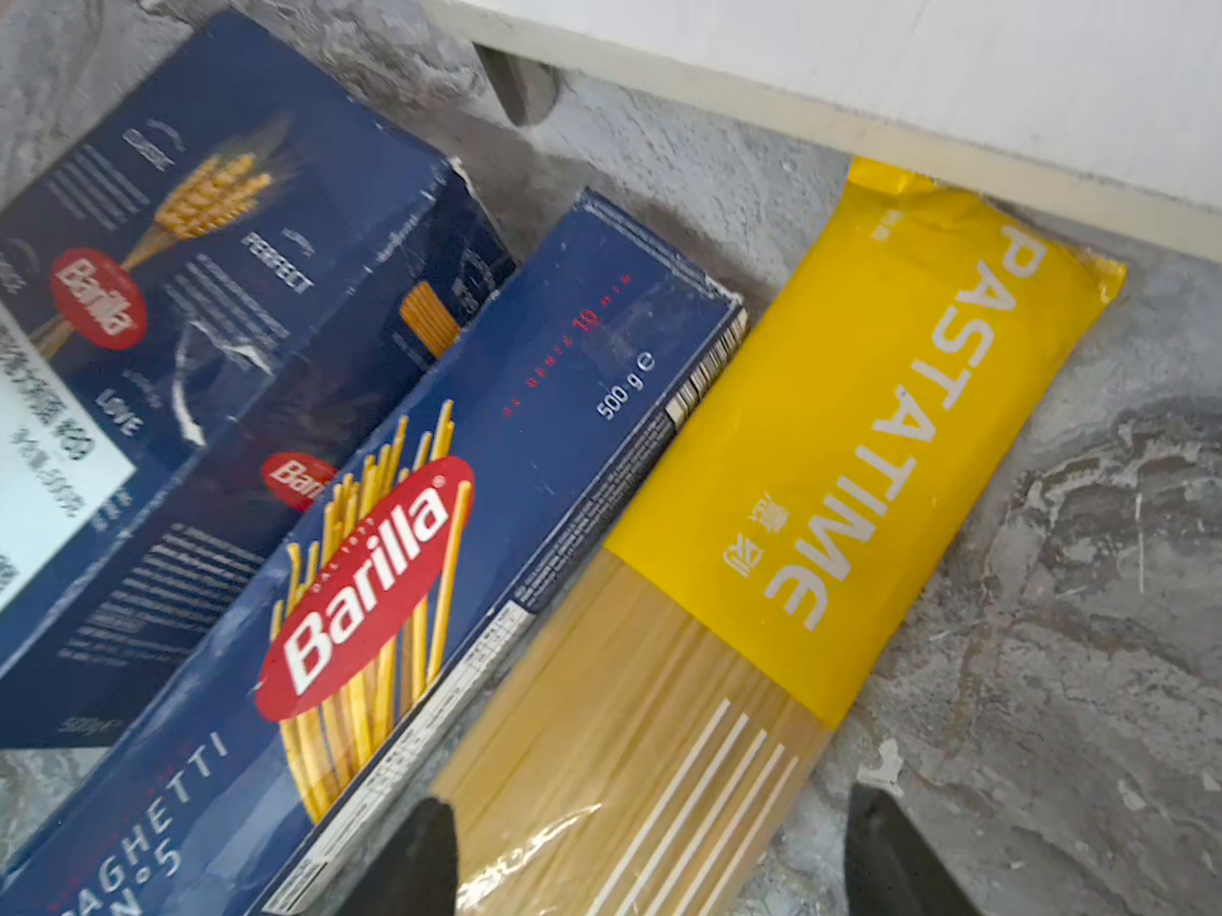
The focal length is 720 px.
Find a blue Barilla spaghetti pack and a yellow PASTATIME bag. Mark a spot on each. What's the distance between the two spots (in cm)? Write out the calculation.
Blue Barilla spaghetti pack: pixel (61, 454), depth ≈ 19.9 cm
Yellow PASTATIME bag: pixel (621, 781), depth ≈ 18.6 cm
Offset across the image ≈ 17.3 cm
Depth offset = 19.9 − 18.6 = 1.3 cm
Total distance = √(offset across the image² + depth offset²) = √(17.3² + 1.3²) = 17.3 cm
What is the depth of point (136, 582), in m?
0.20
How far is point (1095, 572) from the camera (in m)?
0.20
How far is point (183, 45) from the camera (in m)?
0.26
